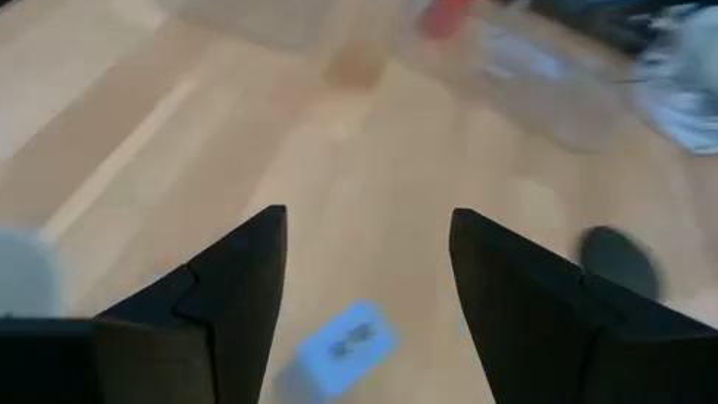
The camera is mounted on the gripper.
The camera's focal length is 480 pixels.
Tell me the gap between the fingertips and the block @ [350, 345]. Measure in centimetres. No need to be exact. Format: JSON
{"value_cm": 13}
